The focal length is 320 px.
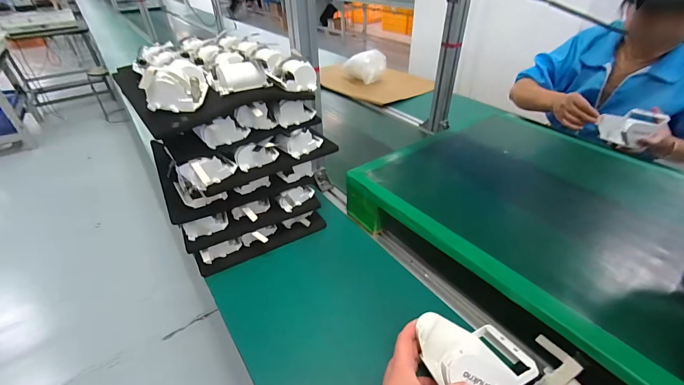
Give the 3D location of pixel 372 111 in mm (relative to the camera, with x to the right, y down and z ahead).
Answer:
(113, -302, 1185)

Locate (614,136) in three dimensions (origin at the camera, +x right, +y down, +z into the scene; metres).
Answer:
(0.696, -0.142, 0.806)

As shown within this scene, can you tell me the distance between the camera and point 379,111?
117.5cm

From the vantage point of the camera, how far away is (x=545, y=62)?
101.3cm

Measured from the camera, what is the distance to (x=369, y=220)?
0.625 m

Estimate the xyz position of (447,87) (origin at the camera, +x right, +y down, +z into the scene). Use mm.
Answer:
(302, -301, 915)

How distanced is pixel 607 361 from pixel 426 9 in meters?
1.991

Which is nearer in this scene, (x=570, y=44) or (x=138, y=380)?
(x=570, y=44)

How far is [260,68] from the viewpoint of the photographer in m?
0.491

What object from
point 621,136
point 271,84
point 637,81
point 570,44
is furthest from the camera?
point 570,44

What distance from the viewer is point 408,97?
3.783ft

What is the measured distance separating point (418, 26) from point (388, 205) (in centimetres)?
182.9

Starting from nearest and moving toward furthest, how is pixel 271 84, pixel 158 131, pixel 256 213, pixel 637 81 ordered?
pixel 158 131 → pixel 271 84 → pixel 256 213 → pixel 637 81

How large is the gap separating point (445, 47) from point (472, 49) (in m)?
1.141

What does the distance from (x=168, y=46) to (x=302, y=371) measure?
61.6cm

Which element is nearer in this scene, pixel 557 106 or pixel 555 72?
pixel 557 106

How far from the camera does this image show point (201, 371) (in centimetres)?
122.3

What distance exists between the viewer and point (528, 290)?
1.365ft

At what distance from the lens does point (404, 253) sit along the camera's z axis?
0.607 m

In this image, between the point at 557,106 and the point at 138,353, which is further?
the point at 138,353

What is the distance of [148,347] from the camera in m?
1.212

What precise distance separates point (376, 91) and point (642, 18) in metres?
0.772

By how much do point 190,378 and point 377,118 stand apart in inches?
47.26
